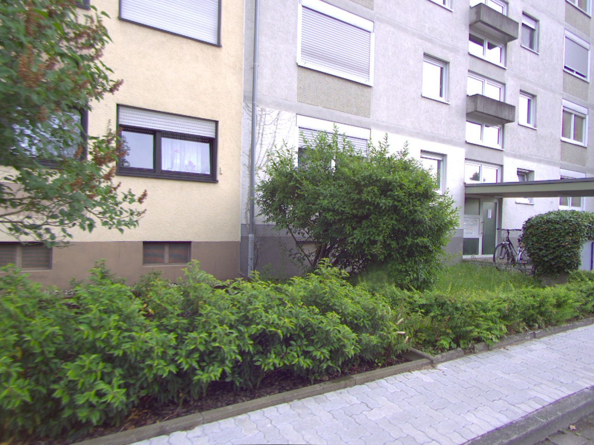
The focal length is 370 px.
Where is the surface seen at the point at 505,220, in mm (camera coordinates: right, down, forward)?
(7516, -72, 13615)

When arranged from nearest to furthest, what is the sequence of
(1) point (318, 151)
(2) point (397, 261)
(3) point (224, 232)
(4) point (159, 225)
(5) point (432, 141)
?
1. (2) point (397, 261)
2. (1) point (318, 151)
3. (4) point (159, 225)
4. (3) point (224, 232)
5. (5) point (432, 141)

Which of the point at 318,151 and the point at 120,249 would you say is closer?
the point at 318,151

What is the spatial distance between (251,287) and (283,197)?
1.93 metres

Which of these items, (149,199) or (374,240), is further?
(149,199)

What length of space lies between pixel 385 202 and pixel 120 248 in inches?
187

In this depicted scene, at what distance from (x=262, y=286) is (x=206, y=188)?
2.29m

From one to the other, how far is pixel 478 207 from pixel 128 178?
36.9 ft

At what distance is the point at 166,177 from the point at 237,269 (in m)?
2.38

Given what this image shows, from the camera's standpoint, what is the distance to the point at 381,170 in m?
5.66

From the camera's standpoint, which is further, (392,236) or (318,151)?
(318,151)

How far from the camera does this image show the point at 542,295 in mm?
4951

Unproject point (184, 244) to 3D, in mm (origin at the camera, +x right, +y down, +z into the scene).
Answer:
(-2297, 439, 7328)

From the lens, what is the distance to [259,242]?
320 inches

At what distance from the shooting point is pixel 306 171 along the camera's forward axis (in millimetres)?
6051

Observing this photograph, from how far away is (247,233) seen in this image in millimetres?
7830

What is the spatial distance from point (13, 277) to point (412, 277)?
20.9 ft

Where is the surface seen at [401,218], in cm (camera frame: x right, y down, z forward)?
(146, -5, 522)

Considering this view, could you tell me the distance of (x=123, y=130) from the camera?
34.5 feet

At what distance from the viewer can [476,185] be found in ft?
38.6

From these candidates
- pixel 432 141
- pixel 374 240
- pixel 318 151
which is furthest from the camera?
pixel 432 141

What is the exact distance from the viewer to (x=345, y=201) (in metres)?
5.45

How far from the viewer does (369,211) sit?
5.31 metres
